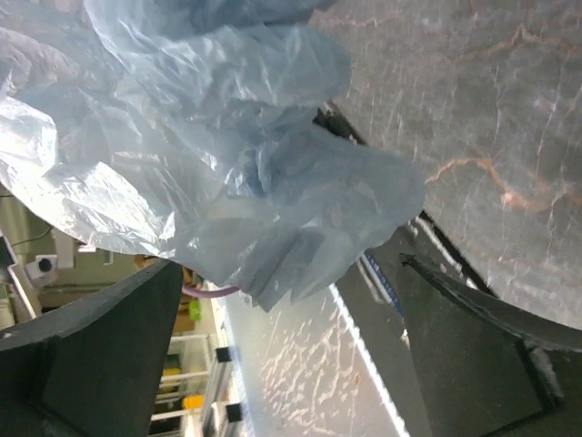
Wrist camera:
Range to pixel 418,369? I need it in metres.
About 0.126 m

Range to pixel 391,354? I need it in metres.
About 0.280 m

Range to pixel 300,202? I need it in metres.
About 0.118 m

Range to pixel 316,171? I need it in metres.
About 0.122 m

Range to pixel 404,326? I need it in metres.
About 0.267 m

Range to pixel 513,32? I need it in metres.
About 0.198 m

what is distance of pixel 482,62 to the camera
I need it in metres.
About 0.216 m

